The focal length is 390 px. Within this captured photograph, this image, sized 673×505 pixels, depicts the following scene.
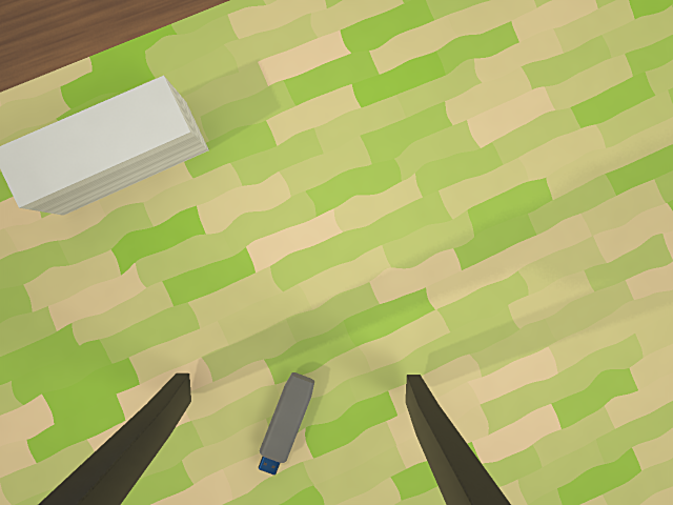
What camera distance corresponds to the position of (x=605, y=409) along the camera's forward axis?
177mm

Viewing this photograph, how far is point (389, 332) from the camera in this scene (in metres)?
0.172

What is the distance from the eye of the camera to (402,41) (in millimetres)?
174

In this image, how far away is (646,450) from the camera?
0.177 meters

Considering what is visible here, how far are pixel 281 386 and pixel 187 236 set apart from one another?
0.077 meters

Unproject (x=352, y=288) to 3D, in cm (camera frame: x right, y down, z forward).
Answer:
(0.7, 1.6, 17.2)

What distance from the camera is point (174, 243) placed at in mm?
168

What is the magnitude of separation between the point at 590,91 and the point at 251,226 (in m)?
0.167

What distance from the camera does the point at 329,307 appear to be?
0.561ft

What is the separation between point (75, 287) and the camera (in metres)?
0.166

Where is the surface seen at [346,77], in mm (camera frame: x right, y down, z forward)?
(4, -78, 173)

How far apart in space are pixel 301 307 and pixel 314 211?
0.140ft

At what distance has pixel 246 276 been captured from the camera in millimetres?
169

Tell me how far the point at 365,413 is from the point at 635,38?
0.698 feet
